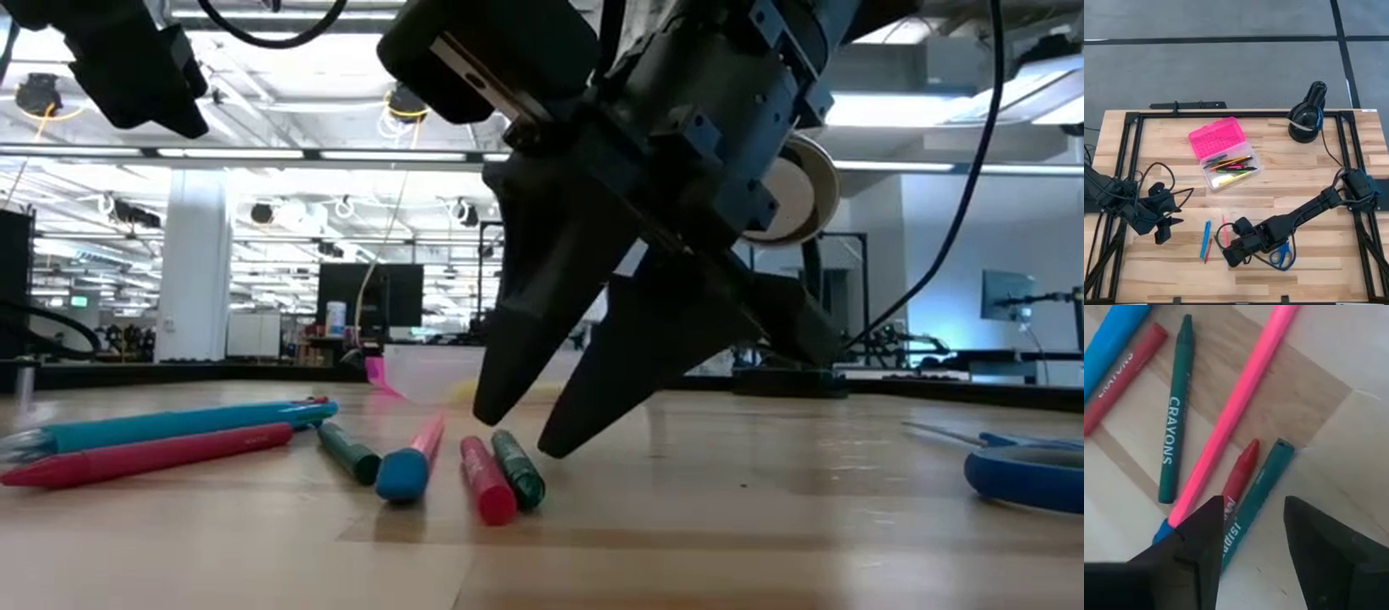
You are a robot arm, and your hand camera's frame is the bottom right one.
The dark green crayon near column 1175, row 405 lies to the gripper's left.
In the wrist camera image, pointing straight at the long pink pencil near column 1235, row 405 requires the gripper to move up.
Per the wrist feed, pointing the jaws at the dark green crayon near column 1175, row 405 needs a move up.
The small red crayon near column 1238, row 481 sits 12 cm from the camera.
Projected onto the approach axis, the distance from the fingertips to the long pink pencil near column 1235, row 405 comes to 2 cm.
